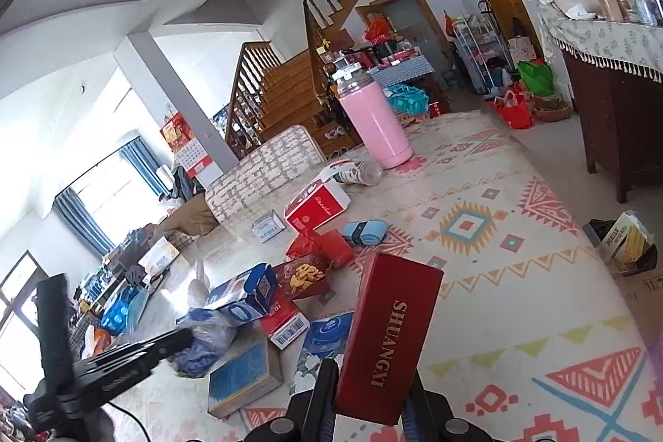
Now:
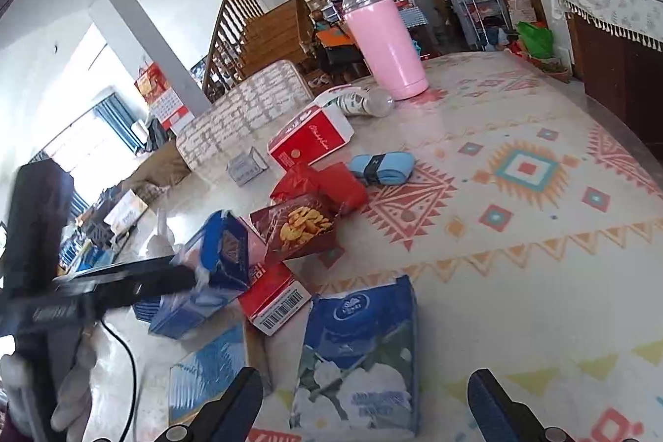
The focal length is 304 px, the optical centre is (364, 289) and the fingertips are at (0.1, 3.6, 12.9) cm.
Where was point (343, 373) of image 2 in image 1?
[321, 360]
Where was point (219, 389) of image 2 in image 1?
[247, 382]
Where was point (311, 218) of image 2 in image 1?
[310, 271]
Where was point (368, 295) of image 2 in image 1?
[341, 318]
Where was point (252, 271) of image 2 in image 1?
[272, 306]
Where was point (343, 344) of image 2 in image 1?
[323, 345]
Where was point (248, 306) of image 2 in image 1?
[267, 328]
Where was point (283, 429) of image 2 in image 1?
[285, 406]
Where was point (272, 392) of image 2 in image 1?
[282, 384]
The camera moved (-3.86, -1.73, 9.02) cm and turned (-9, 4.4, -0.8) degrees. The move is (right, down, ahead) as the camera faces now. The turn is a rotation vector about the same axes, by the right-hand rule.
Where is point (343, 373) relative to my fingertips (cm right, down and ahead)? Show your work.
Match in image 1: (321, 360)
Lens distortion: small
With the camera's turn undone = (321, 360) rotated by (9, -4.4, 0.8) degrees = (297, 311)
Disparity in y = 311 - 373 = -62 px
Pixels from centre = 311 - 289 = 22 px
Depth = (focal length * move down - pixels from centre * move ahead) / disparity = (304 * (-1.73) - 22 * 9.02) / (-62) = (-525.92 - 198.44) / (-62) = -724.36 / (-62) = 11.7 cm
Right of the camera = (x - centre x) * depth / focal length = (343 - 364) * 11.7 / 304 = -0.8 cm
Down from the camera = (y - centre y) * depth / focal length = (373 - 289) * 11.7 / 304 = 3.2 cm
From the fingertips = (right, down, depth) - fingertips = (-0.8, 3.2, 11.7) - (0.1, 3.6, 12.9) = (-0.9, -0.4, -1.2) cm
Between the fingers? yes
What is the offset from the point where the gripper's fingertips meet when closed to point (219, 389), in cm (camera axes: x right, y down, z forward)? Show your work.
Match in image 1: (247, 382)
Lens distortion: significant, but it mostly cancels in the depth
With the camera's turn undone = (247, 382) rotated by (9, -4.4, 0.8) degrees = (223, 332)
Disparity in y = 332 - 389 = -57 px
Pixels from centre = 332 - 289 = 43 px
Depth = (focal length * move down - pixels from centre * move ahead) / disparity = (304 * (-1.73) - 43 * 9.02) / (-57) = (-525.92 - 387.86) / (-57) = -913.78 / (-57) = 16.0 cm
Right of the camera ~ -8.7 cm
Down from the camera ~ 6.0 cm
From the fingertips = (right, down, depth) - fingertips = (-8.7, 6.0, 16.0) - (0.1, 3.6, 12.9) = (-8.8, 2.4, 3.1) cm
Between the fingers? no
